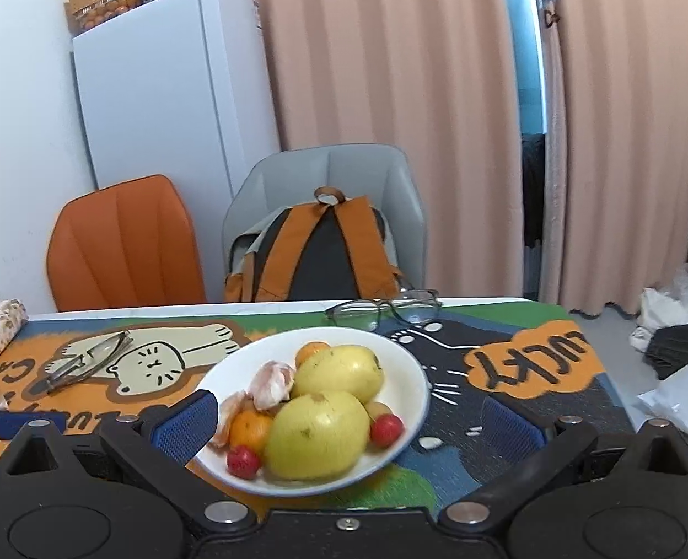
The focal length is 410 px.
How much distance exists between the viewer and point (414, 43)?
4.236ft

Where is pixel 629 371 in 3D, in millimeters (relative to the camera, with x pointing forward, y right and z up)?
(1284, 1104, -347)

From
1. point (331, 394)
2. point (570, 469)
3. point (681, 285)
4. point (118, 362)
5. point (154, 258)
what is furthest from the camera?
point (681, 285)

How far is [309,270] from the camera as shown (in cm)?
77.1

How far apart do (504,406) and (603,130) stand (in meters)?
1.62

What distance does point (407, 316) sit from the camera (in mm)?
483

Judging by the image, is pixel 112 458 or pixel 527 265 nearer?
pixel 112 458

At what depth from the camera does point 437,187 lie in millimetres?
1494

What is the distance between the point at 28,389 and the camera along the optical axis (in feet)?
1.40

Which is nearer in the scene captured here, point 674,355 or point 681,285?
point 674,355

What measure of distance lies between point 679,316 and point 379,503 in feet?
5.79

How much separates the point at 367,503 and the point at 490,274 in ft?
4.80

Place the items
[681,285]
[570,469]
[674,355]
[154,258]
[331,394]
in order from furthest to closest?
1. [681,285]
2. [674,355]
3. [154,258]
4. [331,394]
5. [570,469]

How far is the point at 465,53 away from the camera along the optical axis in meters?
1.27

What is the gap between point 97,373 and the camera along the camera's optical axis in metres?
0.45

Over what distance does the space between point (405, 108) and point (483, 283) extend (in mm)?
755

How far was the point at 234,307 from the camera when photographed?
0.58 metres

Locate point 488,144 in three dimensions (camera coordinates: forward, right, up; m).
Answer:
(1.399, 0.530, 0.502)

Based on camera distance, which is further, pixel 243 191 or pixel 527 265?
pixel 527 265

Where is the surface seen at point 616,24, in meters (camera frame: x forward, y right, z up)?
(1.071, 1.019, 0.978)

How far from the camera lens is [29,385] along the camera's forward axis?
43.5 centimetres

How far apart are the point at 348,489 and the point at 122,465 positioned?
0.801 ft

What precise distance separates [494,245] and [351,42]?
946 mm
